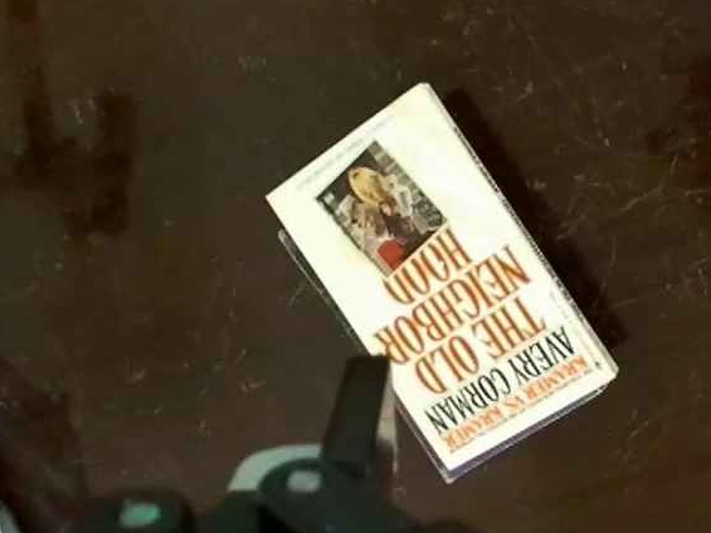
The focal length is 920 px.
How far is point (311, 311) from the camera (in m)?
0.559
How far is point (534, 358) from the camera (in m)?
0.476
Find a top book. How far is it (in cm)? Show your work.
Position in the image: (436, 280)
Endpoints: (342, 139), (535, 429)
Apparent size = √((535 − 342)² + (429 − 139)²) = 348 px
Real size ≈ 18.2 cm
Distance = focal length × real size ÷ apparent size = 920 × 18.2 ÷ 348 = 48.1 cm
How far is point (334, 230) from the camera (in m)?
0.494
